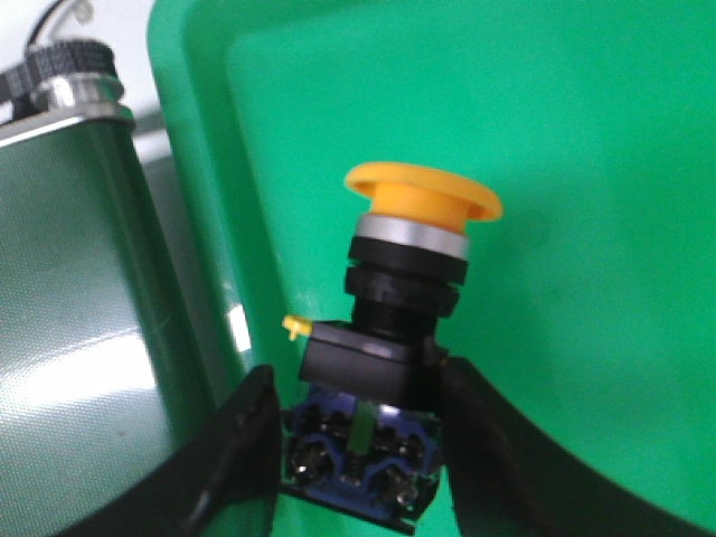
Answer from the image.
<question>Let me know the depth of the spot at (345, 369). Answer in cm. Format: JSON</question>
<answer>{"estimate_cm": 11.1}</answer>
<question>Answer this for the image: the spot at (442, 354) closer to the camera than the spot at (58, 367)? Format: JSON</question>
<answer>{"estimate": true}</answer>
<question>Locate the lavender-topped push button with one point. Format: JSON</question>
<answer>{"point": null}</answer>
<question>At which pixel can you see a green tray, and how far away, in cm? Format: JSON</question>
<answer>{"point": [582, 147], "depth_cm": 24.4}</answer>
